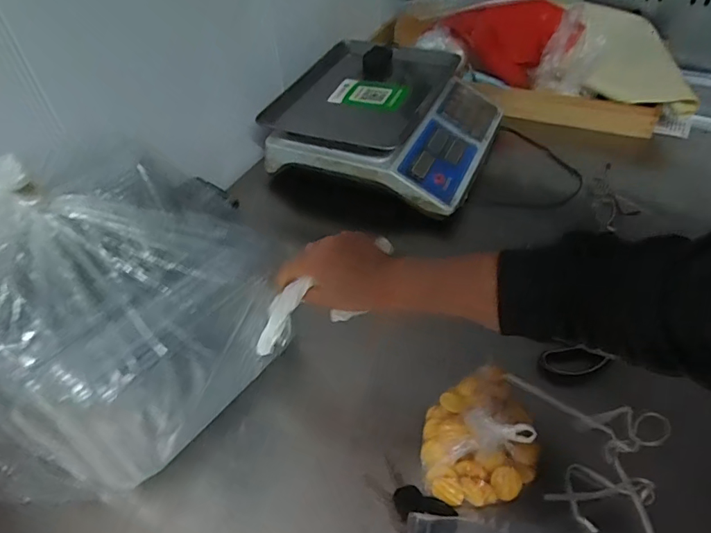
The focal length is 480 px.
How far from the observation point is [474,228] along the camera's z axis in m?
0.753

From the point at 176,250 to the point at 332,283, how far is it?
5.45 inches

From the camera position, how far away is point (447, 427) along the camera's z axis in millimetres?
464

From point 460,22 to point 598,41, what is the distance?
0.248 metres

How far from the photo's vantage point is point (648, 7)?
1002 mm

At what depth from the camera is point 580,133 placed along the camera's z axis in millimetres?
849

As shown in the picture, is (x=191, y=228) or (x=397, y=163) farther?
(x=397, y=163)

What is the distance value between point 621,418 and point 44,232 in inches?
21.71

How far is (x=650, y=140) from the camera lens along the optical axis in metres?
0.837

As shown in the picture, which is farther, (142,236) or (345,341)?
(345,341)

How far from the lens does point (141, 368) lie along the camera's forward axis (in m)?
0.367

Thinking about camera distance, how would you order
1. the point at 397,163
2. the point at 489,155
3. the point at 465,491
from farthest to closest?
the point at 489,155, the point at 397,163, the point at 465,491

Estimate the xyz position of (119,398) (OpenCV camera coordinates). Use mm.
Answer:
(-179, 101, 366)

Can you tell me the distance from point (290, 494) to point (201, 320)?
20.7 cm

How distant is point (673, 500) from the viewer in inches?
20.42

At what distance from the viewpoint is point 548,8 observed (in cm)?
94.6

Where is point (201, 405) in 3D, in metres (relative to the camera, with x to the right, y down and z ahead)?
(-0.142, 0.128, 0.443)

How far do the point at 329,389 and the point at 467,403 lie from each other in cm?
17.5

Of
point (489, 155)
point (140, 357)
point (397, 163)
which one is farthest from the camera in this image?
point (489, 155)

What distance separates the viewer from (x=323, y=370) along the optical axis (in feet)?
1.923

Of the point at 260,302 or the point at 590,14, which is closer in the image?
the point at 260,302

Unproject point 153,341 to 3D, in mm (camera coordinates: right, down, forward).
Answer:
(-157, 58, 376)

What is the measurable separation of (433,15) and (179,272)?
831mm
